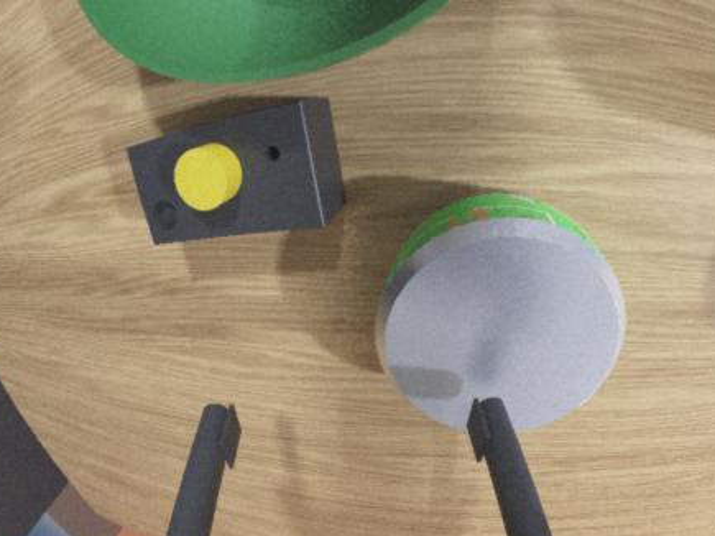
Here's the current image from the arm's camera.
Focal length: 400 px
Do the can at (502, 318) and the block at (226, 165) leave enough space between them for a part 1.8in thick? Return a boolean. false
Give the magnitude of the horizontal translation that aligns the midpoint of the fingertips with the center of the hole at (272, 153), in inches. 3.1in
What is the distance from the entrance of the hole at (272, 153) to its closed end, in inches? 0.2in
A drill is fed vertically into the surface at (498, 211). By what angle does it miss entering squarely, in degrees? 89°
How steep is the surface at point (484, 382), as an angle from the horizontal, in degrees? 0°
